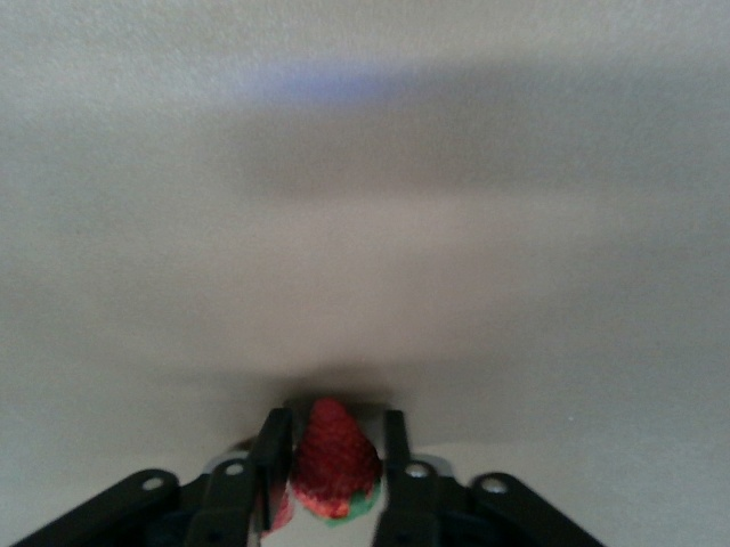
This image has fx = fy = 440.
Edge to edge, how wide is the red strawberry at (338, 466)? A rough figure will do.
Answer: 3 centimetres
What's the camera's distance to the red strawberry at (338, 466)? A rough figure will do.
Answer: 14 centimetres
